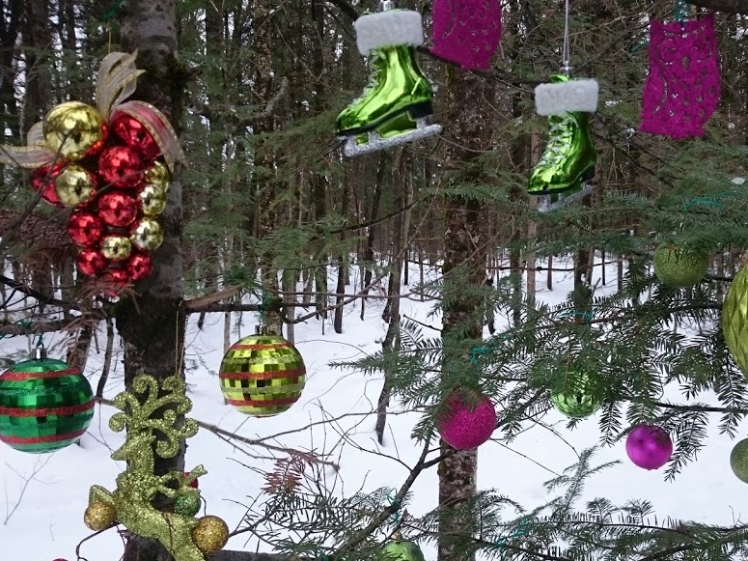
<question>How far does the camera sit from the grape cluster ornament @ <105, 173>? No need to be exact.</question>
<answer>around 985 millimetres</answer>
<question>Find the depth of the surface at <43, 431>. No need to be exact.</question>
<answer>around 1040 millimetres</answer>
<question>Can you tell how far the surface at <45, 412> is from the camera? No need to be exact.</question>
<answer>around 1033 millimetres</answer>
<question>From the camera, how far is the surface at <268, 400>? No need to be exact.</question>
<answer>around 1191 millimetres</answer>
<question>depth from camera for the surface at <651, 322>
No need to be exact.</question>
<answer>around 929 millimetres</answer>
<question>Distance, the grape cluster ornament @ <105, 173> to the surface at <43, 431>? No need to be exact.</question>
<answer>around 363 millimetres</answer>
